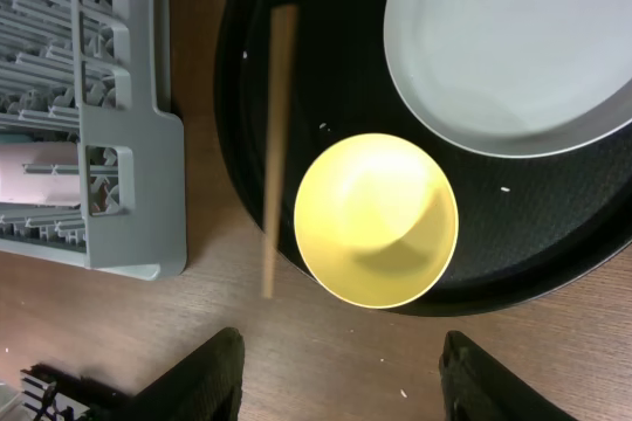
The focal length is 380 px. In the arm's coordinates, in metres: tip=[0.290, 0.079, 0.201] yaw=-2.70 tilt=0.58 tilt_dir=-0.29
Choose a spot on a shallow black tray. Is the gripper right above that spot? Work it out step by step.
Shallow black tray: at (544, 229)
Going straight down, the gripper lands at: (456, 249)
Error right in the image ≈ 0.054 m
Error up in the image ≈ 0.013 m
Image right, in the arm's axes = (cos(yaw), sin(yaw)) = (cos(-2.70), sin(-2.70)) = (-0.904, -0.427)
Image up, in the arm's axes = (-sin(yaw), cos(yaw)) = (0.427, -0.904)
Move = error right · image right + error up · image up = 0.054 · (-0.904, -0.427) + 0.013 · (0.427, -0.904) = (-0.043, -0.035) m
New position = tip + move = (0.290, 0.079) + (-0.043, -0.035) = (0.247, 0.044) m
Length of the move = √((-0.043)² + (-0.035)²) = 0.055 m
Lined up (within 0.02 m)? 0.055 ≥ 0.02, so no
